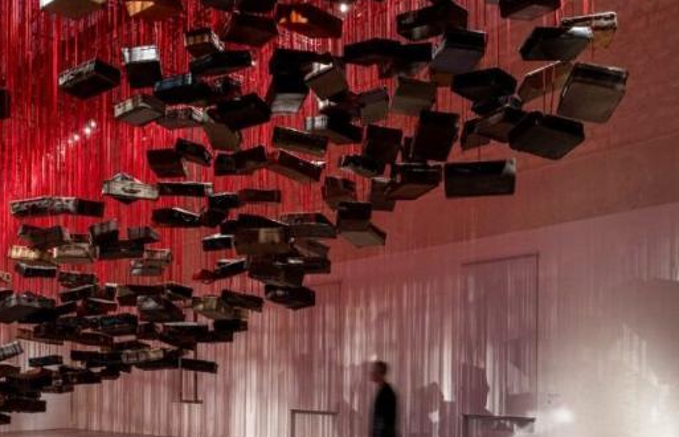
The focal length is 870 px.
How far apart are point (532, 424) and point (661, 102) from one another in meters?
4.39

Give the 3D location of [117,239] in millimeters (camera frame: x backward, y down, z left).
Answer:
(-9282, 219, 2387)

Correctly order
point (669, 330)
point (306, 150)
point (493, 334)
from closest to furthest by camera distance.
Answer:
point (306, 150) → point (669, 330) → point (493, 334)

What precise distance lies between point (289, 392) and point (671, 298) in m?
7.63

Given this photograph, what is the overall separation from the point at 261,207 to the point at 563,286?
5.55 metres

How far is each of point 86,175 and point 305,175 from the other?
404 centimetres

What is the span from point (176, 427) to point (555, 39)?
14842 mm

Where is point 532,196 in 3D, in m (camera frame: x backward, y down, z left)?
(-12.12, -0.30, -2.64)

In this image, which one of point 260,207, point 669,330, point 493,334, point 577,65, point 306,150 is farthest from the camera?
point 260,207

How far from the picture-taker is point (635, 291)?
10.6 meters

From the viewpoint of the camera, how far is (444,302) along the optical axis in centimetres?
1295

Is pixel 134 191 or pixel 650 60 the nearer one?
pixel 134 191

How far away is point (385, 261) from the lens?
558 inches

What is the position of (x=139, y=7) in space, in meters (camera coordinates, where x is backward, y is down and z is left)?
(-6.27, -1.52, 1.44)

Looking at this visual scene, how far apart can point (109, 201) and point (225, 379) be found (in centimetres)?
495

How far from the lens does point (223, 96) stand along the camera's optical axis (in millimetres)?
6867

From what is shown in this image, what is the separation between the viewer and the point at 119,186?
8.48m

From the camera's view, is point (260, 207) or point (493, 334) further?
point (260, 207)

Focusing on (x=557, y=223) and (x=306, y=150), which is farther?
(x=557, y=223)

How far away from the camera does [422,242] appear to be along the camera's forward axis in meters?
13.6

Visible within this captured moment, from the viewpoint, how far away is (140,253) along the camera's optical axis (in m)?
9.52

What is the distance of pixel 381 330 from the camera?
45.9 ft

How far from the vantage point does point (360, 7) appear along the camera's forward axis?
36.9 ft
